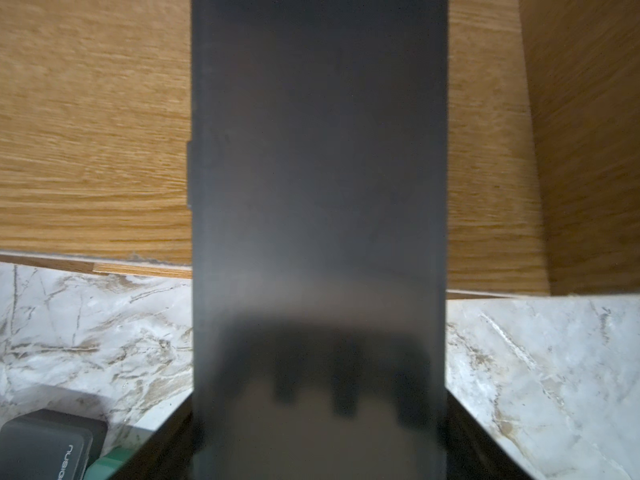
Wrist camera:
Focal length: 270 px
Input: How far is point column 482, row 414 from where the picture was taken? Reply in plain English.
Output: Point column 482, row 414 is at a depth of 26.0 centimetres.
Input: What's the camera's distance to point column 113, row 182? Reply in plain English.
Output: Point column 113, row 182 appears at a camera distance of 11.3 centimetres.
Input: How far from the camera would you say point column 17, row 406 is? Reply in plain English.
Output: From where the picture was taken, point column 17, row 406 is about 24.4 centimetres away.
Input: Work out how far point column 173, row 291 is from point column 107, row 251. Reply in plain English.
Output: In the real scene, point column 173, row 291 and point column 107, row 251 are separated by 18.0 centimetres, point to point.
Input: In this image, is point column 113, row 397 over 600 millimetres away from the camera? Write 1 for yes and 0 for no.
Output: 0
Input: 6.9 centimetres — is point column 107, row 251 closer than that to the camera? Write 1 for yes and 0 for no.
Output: 0
